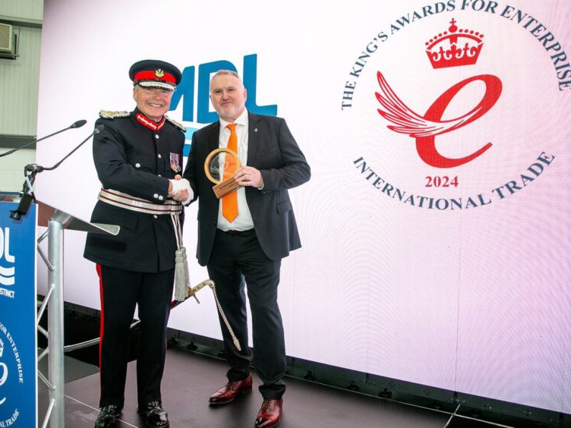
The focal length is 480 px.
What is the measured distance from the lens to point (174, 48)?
11.7 ft

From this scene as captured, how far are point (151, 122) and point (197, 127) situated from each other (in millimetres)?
1190

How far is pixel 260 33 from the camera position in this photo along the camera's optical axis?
306 cm

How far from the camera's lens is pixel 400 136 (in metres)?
2.53

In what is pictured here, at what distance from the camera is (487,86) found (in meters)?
2.31

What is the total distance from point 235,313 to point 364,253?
0.78m

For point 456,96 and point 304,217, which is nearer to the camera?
point 456,96

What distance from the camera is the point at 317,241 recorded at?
2844 millimetres

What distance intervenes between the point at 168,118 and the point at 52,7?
303 centimetres

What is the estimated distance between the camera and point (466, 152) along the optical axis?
2.37 metres

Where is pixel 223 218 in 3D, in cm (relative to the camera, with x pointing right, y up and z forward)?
(-30, -2, 233)

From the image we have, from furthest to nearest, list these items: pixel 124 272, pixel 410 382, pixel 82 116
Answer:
1. pixel 82 116
2. pixel 410 382
3. pixel 124 272

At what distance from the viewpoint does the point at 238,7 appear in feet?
10.4

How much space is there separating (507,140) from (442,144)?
0.30m

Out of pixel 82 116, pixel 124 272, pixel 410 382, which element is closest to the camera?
pixel 124 272

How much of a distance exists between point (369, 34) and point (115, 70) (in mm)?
2320

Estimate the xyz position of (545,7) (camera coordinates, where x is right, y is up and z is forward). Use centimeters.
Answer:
(118, 94, 218)

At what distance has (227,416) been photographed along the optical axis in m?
2.31

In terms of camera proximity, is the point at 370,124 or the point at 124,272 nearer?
the point at 124,272

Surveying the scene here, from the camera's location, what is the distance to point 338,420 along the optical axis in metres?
2.34

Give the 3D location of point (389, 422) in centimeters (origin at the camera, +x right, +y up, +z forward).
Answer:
(51, -102, 234)

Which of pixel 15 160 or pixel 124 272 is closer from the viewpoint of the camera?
pixel 124 272

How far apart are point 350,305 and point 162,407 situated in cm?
113
